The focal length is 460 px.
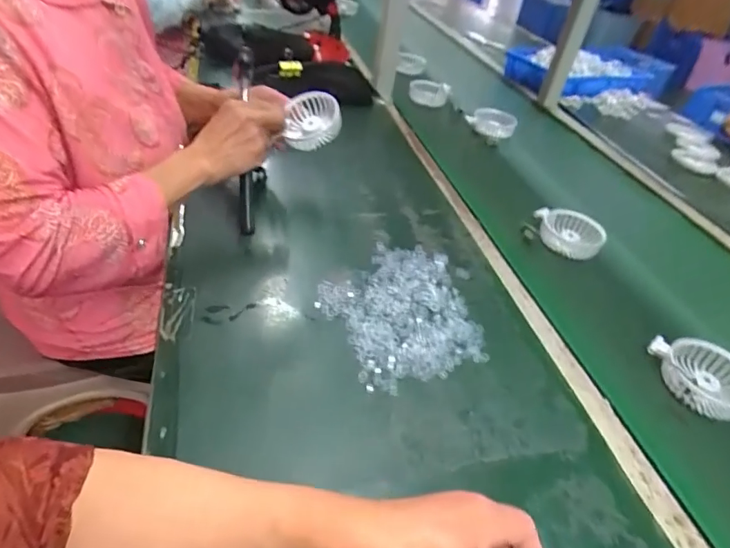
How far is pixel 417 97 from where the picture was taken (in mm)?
958

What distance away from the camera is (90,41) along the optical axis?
0.469 m

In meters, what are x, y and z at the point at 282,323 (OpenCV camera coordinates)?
(-0.092, 0.054, 0.515)

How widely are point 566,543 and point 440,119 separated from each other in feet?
2.650

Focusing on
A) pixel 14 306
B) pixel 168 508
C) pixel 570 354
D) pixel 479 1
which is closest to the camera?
pixel 168 508

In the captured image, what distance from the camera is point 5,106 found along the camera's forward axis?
39.4 centimetres

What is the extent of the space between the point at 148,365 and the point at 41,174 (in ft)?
1.061

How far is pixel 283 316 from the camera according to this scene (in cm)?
52.2

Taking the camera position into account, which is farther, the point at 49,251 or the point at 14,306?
the point at 14,306

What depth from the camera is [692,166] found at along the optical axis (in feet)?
3.003

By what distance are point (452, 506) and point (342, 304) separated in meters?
0.278

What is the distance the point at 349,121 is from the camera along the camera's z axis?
90.6 cm

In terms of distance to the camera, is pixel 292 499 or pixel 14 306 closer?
pixel 292 499

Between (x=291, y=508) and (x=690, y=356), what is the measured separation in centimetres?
47.3

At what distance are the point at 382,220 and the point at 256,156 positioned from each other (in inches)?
7.98

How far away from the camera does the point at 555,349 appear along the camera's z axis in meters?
0.524

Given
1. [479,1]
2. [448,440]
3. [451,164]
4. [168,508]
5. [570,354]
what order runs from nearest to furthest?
[168,508], [448,440], [570,354], [451,164], [479,1]

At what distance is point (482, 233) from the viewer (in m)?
0.686

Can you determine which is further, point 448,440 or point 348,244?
point 348,244

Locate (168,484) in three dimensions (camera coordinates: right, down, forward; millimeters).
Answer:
(-131, 140, 312)

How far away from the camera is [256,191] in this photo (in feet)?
2.210

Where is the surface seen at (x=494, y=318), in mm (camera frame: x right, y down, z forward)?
(150, 51, 542)

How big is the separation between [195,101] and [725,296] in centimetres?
82.4
